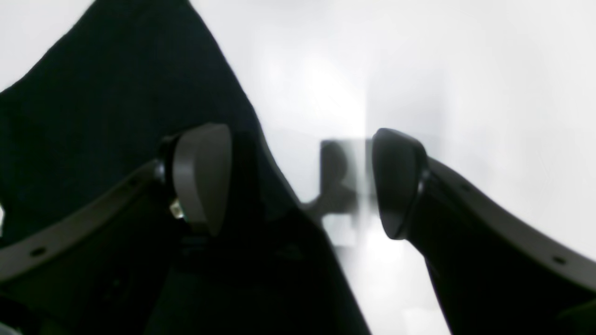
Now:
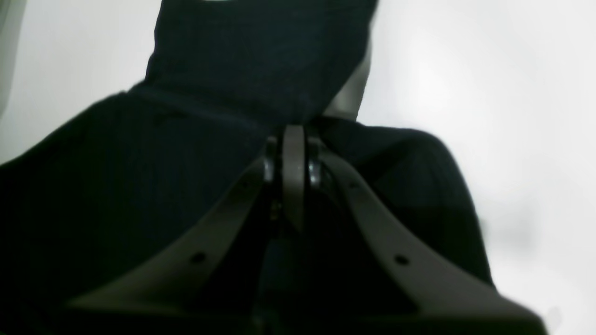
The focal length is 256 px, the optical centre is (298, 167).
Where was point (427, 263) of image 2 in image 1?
on the gripper
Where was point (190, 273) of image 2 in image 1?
on the gripper
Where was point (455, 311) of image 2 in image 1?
on the gripper
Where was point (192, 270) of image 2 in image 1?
on the gripper
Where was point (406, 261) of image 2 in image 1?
on the gripper
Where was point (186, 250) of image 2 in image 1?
on the gripper
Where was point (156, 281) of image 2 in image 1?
on the gripper
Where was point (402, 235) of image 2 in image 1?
on the gripper
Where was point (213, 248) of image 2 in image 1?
on the gripper
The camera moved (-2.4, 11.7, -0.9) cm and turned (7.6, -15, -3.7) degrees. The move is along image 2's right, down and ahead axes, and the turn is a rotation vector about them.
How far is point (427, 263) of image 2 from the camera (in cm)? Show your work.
Match in image 1: it moves with the camera, so can't triangulate
Depth by eye: about 5.6 cm
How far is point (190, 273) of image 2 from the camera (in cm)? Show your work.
Match in image 1: it moves with the camera, so can't triangulate
Depth by eye: about 5.4 cm
